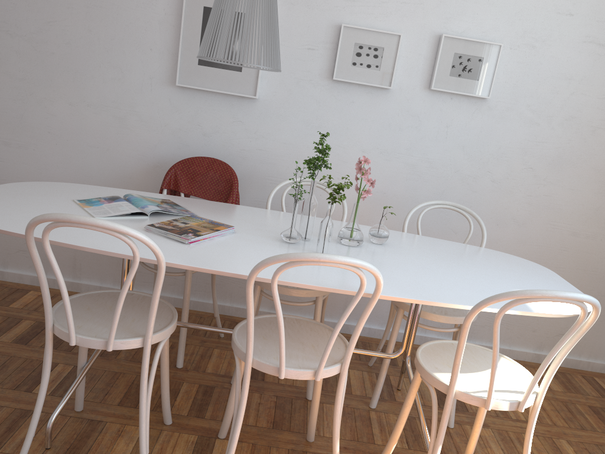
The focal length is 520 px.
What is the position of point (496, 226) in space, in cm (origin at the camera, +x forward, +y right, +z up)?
(294, 109, 5)

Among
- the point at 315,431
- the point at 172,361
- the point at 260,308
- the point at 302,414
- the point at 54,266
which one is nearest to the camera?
the point at 54,266

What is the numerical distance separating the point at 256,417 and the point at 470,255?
1125 mm

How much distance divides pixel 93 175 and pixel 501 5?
2.34m

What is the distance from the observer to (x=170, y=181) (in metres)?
2.69

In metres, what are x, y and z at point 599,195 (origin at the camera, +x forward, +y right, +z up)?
(2.88, 1.63, 0.22)

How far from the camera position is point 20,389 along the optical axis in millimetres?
2109

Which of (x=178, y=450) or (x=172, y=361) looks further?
(x=172, y=361)

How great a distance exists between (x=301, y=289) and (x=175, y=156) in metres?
1.16

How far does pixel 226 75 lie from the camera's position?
2720mm

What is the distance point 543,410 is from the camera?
2.60m

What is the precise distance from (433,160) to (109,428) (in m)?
2.04

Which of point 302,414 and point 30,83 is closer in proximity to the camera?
point 302,414

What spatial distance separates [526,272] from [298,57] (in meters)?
1.56

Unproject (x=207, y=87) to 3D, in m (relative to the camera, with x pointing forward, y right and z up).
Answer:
(2.74, -0.50, 0.78)

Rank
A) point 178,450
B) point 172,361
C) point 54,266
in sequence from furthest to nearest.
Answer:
1. point 172,361
2. point 178,450
3. point 54,266

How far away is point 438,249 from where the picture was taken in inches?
87.1

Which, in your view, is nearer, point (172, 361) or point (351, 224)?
point (351, 224)

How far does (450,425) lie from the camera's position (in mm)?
2322

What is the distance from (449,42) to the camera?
266 centimetres

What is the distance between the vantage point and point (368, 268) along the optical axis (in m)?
1.42

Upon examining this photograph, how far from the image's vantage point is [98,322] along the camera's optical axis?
168 centimetres

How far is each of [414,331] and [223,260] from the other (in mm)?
864
